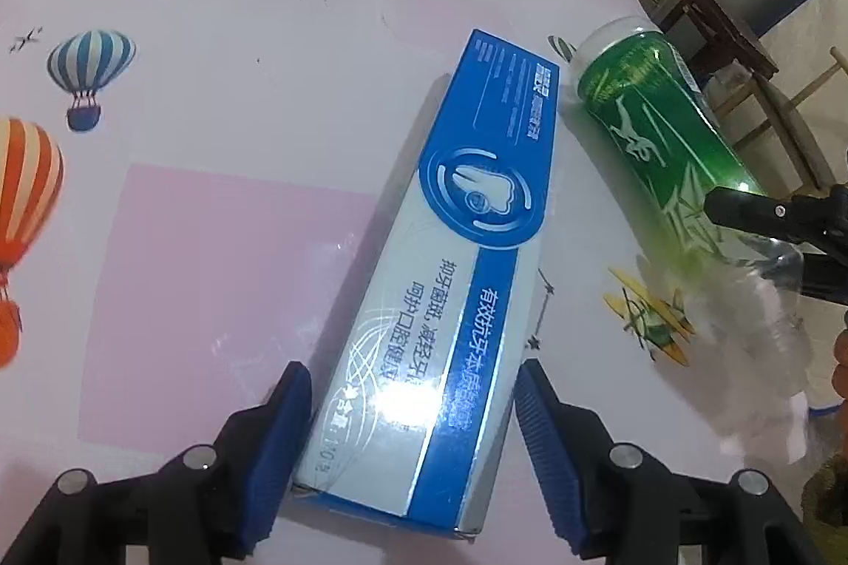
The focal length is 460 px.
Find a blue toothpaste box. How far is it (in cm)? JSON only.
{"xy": [410, 424], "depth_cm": 10.3}
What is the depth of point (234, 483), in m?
0.070
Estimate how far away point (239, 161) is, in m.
0.155
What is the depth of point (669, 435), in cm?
17.7
